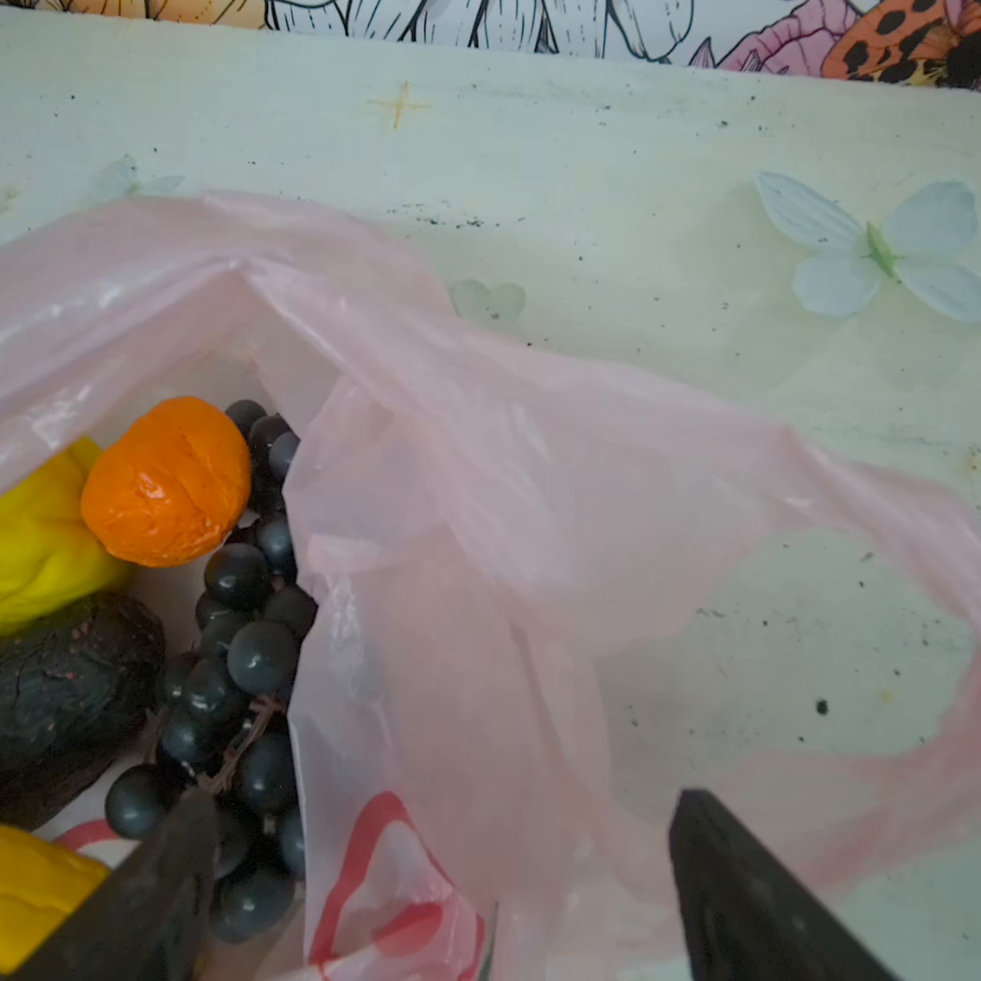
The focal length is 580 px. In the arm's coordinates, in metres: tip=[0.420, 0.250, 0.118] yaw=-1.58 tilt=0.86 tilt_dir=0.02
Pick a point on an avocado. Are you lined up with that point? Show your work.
Avocado: pixel (10, 727)
Spot straight below the gripper: (453, 785)
Gap right in the image ≈ -0.127 m
Gap up in the image ≈ 0.018 m
Image right, in the arm's axes = (cos(yaw), sin(yaw)) = (cos(-1.58), sin(-1.58)) = (-0.009, -1.000)
Image up, in the arm's axes = (-sin(yaw), cos(yaw)) = (1.000, -0.009)
Move = gap right × image right + gap up × image up = -0.127 × (-0.009, -1.000) + 0.018 × (1.000, -0.009) = (0.019, 0.127) m
Goal = tip + move = (0.420, 0.250) + (0.019, 0.127) = (0.439, 0.377) m
Distance to move = √(0.019² + 0.127²) = 0.128 m
Lined up (within 0.02 m)? 0.128 ≥ 0.02, so no
